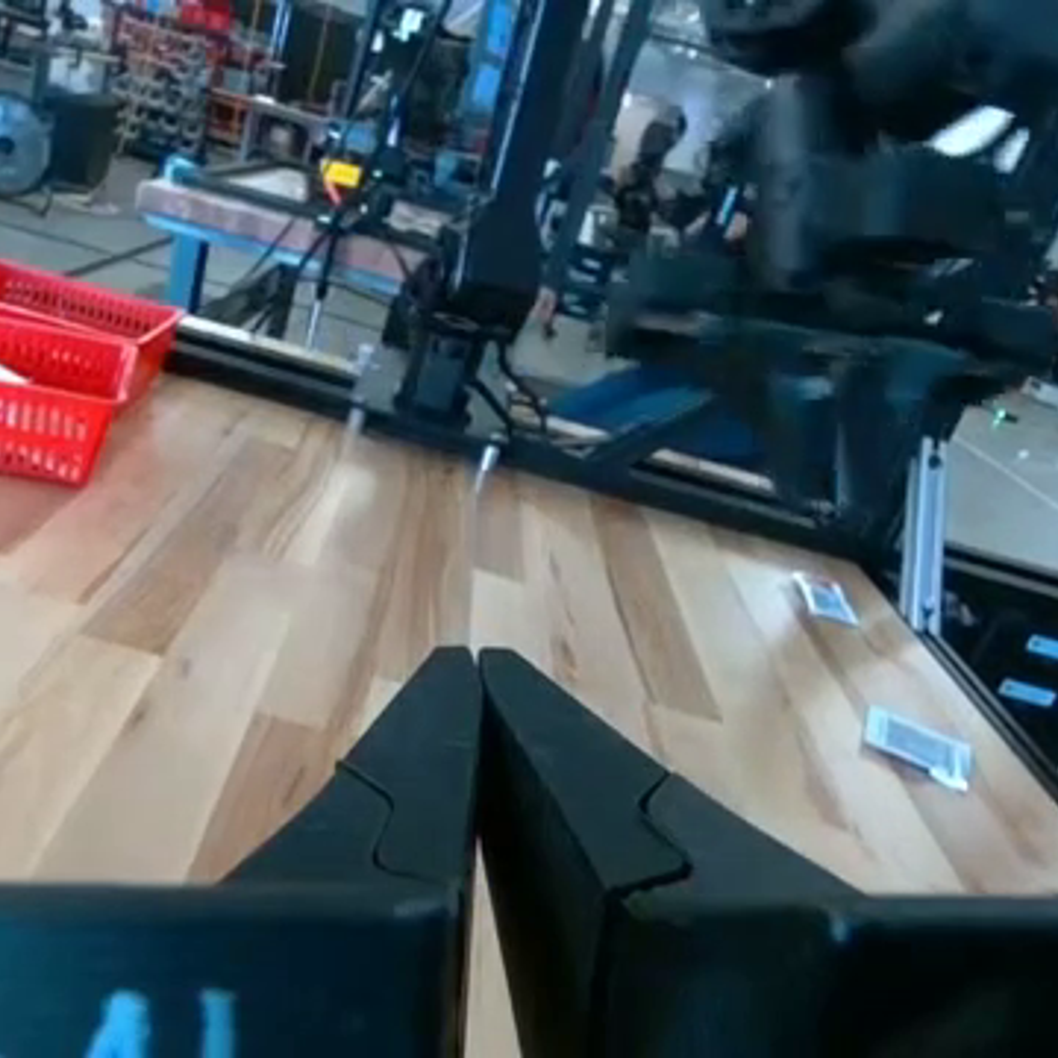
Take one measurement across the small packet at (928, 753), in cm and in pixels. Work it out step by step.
Actual size ≈ 5.5 cm
Edges: (865, 727), (968, 770)
Size in pixels = √((968 - 865)² + (770 - 727)²) = 112 px
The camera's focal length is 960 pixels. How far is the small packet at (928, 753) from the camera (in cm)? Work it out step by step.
Distance = focal length · actual size / size in pixels = 960 · 5.5 / 112 = 47.1 cm
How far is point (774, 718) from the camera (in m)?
0.491
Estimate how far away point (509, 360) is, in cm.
77.6
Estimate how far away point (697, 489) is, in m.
0.759
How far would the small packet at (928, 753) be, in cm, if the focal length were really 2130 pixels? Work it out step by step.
Distance = focal length · actual size / size in pixels = 2130 · 5.5 / 112 = 104.6 cm
